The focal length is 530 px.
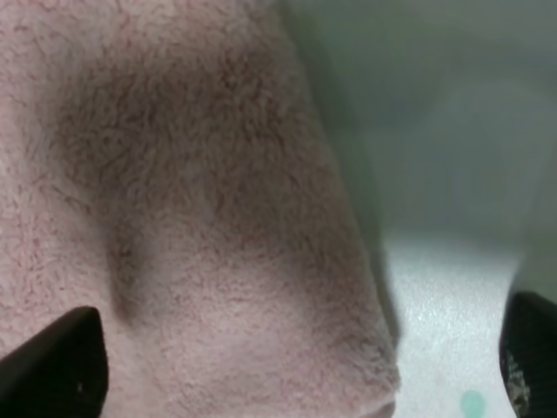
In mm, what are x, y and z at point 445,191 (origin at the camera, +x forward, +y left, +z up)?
(109, -34, 3)

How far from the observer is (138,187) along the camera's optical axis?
12.3cm

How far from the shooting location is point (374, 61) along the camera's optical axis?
0.339 ft

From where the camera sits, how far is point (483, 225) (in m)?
0.110

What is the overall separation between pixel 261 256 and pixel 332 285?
18mm

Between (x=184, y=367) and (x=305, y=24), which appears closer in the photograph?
(x=305, y=24)

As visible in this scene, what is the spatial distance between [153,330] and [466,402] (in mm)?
78

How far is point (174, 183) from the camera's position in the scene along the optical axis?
12.0 cm

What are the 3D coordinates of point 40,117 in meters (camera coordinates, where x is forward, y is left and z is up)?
(0.122, 0.054, 0.021)

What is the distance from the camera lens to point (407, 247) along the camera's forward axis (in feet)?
0.381

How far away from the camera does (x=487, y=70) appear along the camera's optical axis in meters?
0.098

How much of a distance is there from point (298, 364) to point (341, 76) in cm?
6.7

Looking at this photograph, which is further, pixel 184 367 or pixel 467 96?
pixel 184 367

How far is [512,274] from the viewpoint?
11.2 cm

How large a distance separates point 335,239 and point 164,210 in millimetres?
40

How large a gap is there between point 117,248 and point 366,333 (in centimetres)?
6.3

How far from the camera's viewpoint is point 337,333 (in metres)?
0.123

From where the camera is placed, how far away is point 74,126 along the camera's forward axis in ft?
0.400

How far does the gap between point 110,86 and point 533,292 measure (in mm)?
100

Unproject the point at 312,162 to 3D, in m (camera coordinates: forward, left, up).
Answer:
(0.113, -0.007, 0.010)

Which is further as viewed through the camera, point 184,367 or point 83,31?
point 184,367
